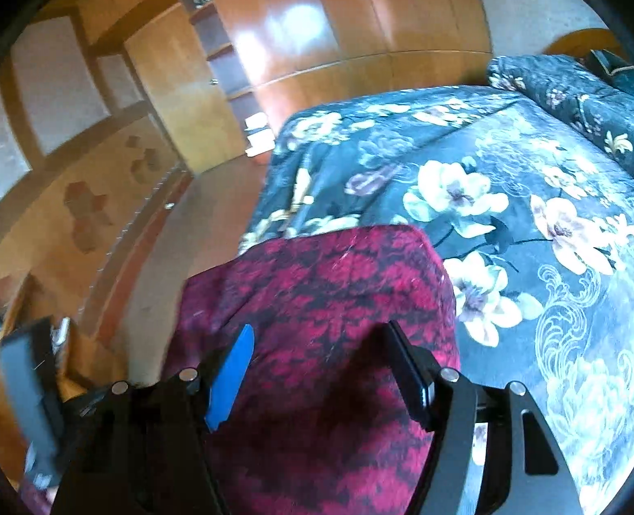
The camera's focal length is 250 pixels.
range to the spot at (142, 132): 1.763 meters.
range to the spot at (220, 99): 1.986 meters.
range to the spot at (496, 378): 0.168 meters.
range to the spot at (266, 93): 1.601 meters.
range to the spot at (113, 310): 1.251 meters.
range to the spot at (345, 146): 0.507 meters.
